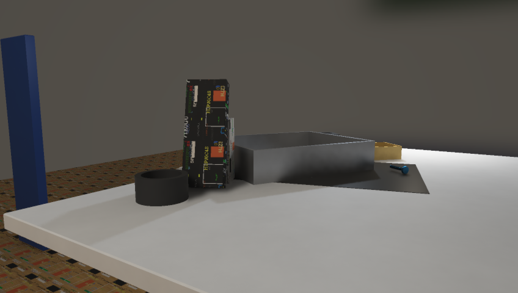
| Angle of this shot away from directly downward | 82° |
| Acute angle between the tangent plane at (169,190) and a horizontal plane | 90° |
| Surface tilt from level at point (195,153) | 74° |
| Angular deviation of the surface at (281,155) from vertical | 0° |
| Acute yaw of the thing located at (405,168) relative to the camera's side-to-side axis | 67° |
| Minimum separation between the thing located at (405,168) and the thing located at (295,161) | 4 cm |
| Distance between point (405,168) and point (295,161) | 29 cm |
